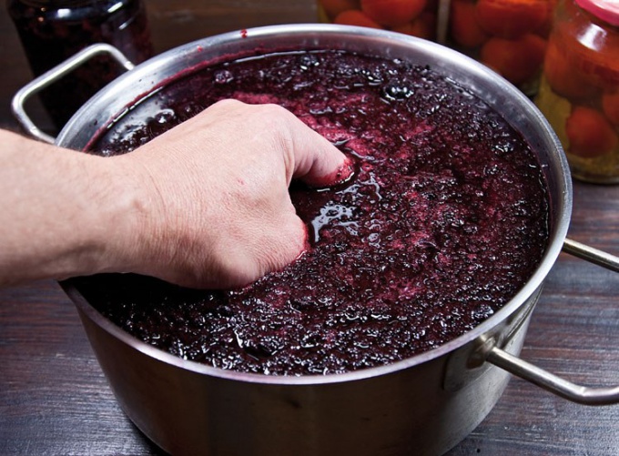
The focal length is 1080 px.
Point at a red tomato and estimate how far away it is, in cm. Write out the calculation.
Location: (514, 56)
Endpoints: (480, 56), (542, 57)
Apparent size = √((542 - 480)² + (57 - 56)²) = 62 px
Actual size ≈ 4.8 cm
Depth = focal length · actual size / apparent size = 1080 · 4.8 / 62 = 83.6 cm
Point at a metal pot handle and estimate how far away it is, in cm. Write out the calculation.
Location: (55, 77)
Endpoints: (15, 117), (109, 45)
Apparent size = √((109 - 15)² + (117 - 45)²) = 118 px
Actual size ≈ 7.5 cm
Depth = focal length · actual size / apparent size = 1080 · 7.5 / 118 = 68.6 cm
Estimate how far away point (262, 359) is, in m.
0.564
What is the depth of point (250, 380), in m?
0.516
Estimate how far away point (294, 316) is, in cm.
58.0
